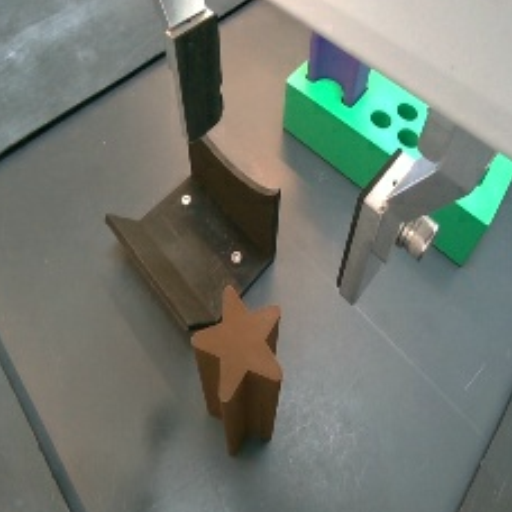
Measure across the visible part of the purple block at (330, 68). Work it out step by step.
Real size ≈ 6.5 cm
Edge pixels: (311, 55), (365, 91)
Size in pixels = √((365 - 311)² + (91 - 55)²) = 65 px
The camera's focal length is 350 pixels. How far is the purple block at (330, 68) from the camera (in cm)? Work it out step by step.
Depth = focal length · real size / size in pixels = 350 · 6.5 / 65 = 35.0 cm
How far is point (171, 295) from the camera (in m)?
0.29
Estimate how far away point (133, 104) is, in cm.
44.6
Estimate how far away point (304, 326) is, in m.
0.32
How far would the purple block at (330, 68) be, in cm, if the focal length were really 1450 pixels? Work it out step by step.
Depth = focal length · real size / size in pixels = 1450 · 6.5 / 65 = 145.0 cm
